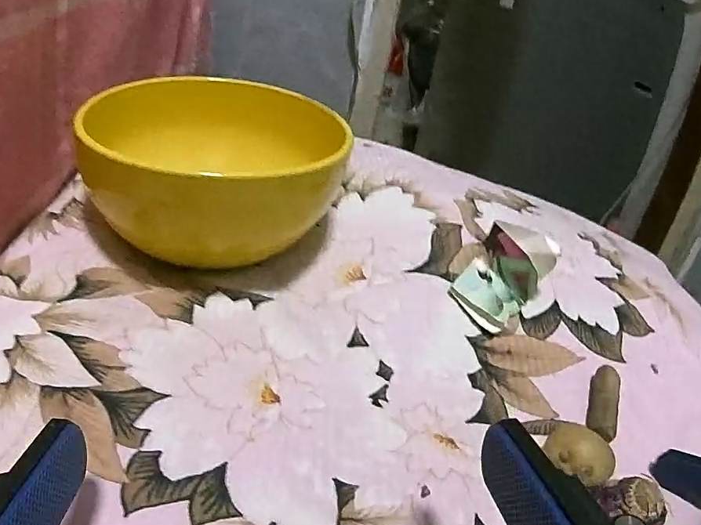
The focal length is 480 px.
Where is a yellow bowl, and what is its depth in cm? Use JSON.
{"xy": [260, 185], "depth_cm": 18.4}
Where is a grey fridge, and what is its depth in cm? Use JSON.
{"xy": [557, 54], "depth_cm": 85.1}
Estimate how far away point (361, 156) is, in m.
0.316
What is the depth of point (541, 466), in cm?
8.3
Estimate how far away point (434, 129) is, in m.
1.343
